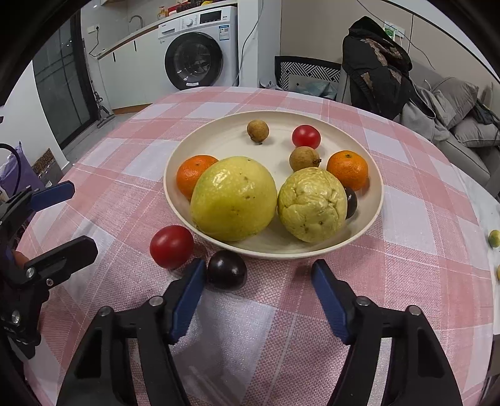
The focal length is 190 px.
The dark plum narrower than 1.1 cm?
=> no
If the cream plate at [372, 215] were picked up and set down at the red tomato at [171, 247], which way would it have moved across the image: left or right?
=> left
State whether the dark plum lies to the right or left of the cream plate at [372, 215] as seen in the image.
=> left
